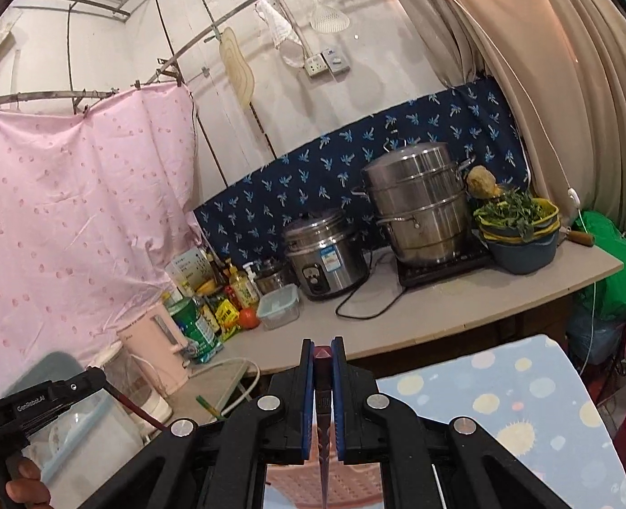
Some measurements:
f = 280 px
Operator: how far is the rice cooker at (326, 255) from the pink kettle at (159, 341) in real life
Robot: ~57.5 centimeters
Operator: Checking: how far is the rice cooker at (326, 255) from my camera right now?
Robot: ~87.9 centimeters
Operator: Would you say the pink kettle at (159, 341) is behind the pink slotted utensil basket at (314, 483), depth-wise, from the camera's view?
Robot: Yes
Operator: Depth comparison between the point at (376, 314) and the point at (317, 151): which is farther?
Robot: The point at (317, 151)
